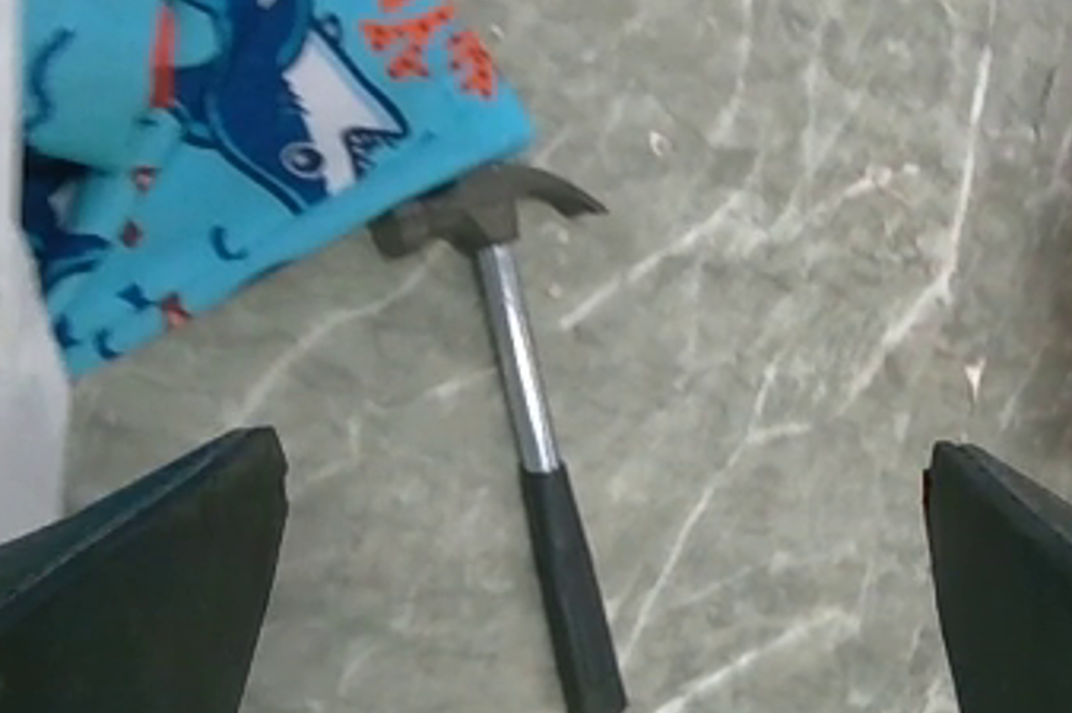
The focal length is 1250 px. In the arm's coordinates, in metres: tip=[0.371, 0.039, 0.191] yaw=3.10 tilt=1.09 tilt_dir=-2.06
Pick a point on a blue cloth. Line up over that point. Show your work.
Blue cloth: pixel (252, 64)
Where the gripper would land: (139, 417)
Error right in the image ≈ 0.022 m
Error up in the image ≈ 0.084 m
Image right, in the arm's axes = (cos(yaw), sin(yaw)) = (cos(3.10), sin(3.10)) = (-0.999, 0.042)
Image up, in the arm's axes = (-sin(yaw), cos(yaw)) = (-0.042, -0.999)
Move = error right × image right + error up × image up = 0.022 × (-0.999, 0.042) + 0.084 × (-0.042, -0.999) = (-0.026, -0.083) m
New position = tip + move = (0.371, 0.039) + (-0.026, -0.083) = (0.345, -0.044) m
Length of the move = √((-0.026)² + (-0.083)²) = 0.087 m
Already lined up (within 0.02 m)? 0.087 ≥ 0.02, so no
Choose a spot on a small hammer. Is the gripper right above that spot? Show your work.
Small hammer: pixel (470, 213)
Where the gripper would land: (139, 417)
Error right in the image ≈ 0.078 m
Error up in the image ≈ 0.052 m
Image right, in the arm's axes = (cos(yaw), sin(yaw)) = (cos(3.10), sin(3.10)) = (-0.999, 0.042)
Image up, in the arm's axes = (-sin(yaw), cos(yaw)) = (-0.042, -0.999)
Move = error right × image right + error up × image up = 0.078 × (-0.999, 0.042) + 0.052 × (-0.042, -0.999) = (-0.080, -0.049) m
New position = tip + move = (0.371, 0.039) + (-0.080, -0.049) = (0.291, -0.010) m
Length of the move = √((-0.080)² + (-0.049)²) = 0.094 m
Lined up (within 0.02 m)? 0.094 ≥ 0.02, so no
